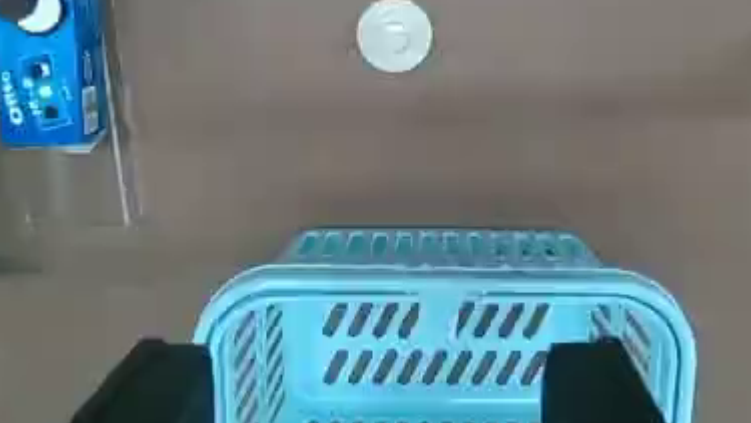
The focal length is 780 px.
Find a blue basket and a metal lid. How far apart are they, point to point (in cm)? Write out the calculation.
Blue basket: pixel (447, 413), depth ≈ 68.1 cm
Metal lid: pixel (393, 37), depth ≈ 61.8 cm
Gap in the image plane ≈ 32.9 cm
Depth gap = 68.1 − 61.8 = 6.3 cm
Straight-line distance = √(gap in the image plane² + depth gap²) = √(32.9² + 6.3²) = 33.5 cm
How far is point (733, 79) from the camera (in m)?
0.64
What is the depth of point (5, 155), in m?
0.64
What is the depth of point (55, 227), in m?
0.65
